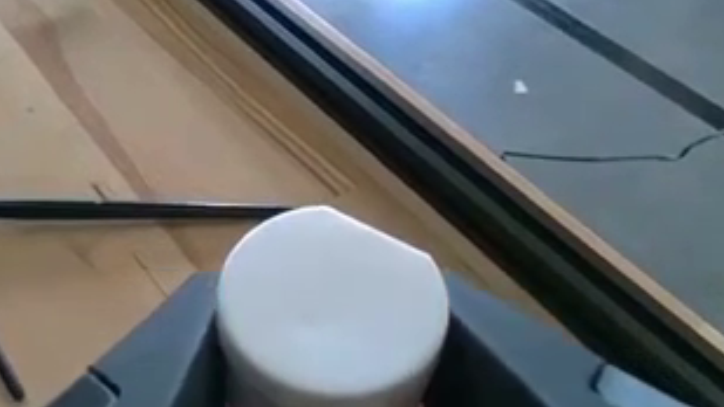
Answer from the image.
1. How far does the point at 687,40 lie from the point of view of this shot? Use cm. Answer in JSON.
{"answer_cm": 190.1}
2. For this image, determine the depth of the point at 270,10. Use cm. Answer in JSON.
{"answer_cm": 37.1}
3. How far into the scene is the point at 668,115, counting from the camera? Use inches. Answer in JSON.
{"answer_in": 67.3}
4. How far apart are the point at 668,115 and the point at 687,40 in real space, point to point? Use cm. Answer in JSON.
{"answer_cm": 30.2}
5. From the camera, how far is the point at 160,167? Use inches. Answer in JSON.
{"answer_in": 12.5}
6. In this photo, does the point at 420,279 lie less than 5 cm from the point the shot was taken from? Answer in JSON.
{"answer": false}
